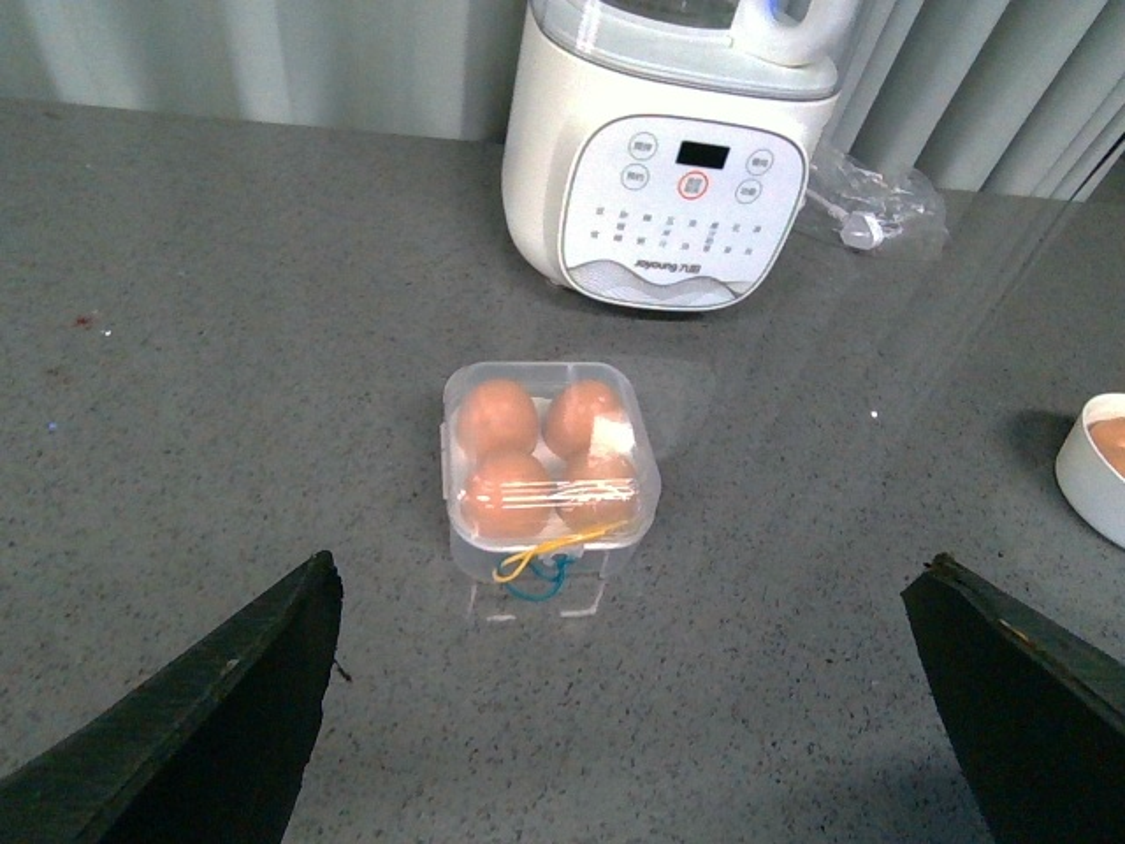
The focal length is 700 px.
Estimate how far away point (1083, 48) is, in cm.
68.8
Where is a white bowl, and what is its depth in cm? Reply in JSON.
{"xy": [1092, 484], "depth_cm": 43.0}
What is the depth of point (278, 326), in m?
0.448
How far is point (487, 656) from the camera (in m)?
0.318
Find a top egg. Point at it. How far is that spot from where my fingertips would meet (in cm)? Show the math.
Where the fingertips would meet: pixel (622, 580), depth: about 10.2 cm
Top egg: pixel (498, 421), depth: about 34.1 cm
Ahead = object depth - fingertip depth = 34.1 - 10.2 = 23.9 cm
Right of the fingertips: about -3.9 cm
Down from the fingertips: about -2.7 cm
Distance = sqrt(ahead^2 + right^2 + down^2) = sqrt(23.9^2 + (-3.9)^2 + (-2.7)^2) = 24.4 cm
